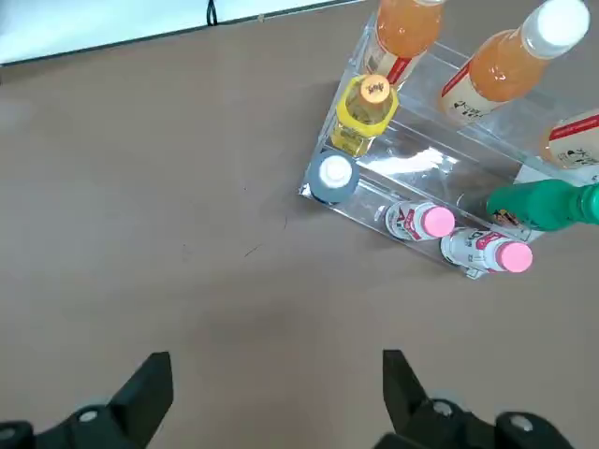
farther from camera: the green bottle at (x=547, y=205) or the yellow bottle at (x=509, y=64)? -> The green bottle
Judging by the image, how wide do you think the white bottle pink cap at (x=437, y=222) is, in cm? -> 4.1 cm
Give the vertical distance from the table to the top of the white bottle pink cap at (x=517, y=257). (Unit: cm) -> 20.1 cm
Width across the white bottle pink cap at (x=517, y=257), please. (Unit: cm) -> 4.2 cm
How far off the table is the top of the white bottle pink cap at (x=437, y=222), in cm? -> 20.2 cm
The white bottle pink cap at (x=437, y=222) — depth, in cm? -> 45.6 cm
